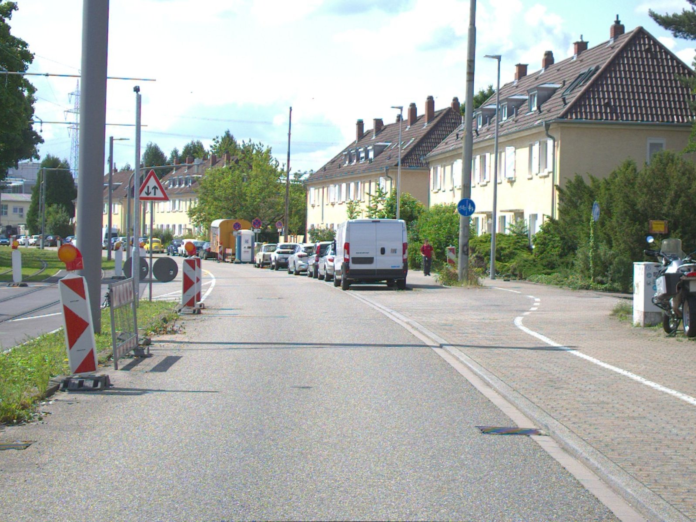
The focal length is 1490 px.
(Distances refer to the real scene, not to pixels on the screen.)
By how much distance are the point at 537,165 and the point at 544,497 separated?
54.8 metres

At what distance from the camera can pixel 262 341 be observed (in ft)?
75.7

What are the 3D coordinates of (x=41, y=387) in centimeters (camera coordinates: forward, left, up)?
(1496, 308, -127)

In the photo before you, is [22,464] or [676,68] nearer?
[22,464]

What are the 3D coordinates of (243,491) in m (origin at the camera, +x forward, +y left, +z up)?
(9.04, 0.63, -1.39)

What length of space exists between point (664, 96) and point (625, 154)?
2931mm

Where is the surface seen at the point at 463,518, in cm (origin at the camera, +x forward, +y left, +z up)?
(829, -64, -142)

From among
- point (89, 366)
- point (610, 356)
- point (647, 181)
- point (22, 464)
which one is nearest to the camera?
point (22, 464)

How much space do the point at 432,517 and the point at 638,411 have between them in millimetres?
5509

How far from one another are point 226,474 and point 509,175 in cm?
5912

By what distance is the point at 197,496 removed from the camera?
8.97 meters

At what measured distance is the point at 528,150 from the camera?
6471cm

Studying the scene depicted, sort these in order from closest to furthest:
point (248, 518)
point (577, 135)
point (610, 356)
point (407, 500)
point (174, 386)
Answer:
point (248, 518) < point (407, 500) < point (174, 386) < point (610, 356) < point (577, 135)

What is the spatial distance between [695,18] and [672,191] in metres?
12.0

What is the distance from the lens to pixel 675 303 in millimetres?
22915

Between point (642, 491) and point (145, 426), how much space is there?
4.84 m

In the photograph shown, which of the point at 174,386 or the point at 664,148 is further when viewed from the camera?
the point at 664,148

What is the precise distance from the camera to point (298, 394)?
48.7ft

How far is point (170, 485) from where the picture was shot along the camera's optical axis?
930 cm

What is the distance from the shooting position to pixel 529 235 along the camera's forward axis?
6178 centimetres

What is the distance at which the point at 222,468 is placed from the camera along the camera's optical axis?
9948 millimetres

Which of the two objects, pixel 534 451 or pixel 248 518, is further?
pixel 534 451

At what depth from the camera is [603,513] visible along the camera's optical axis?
8.47m
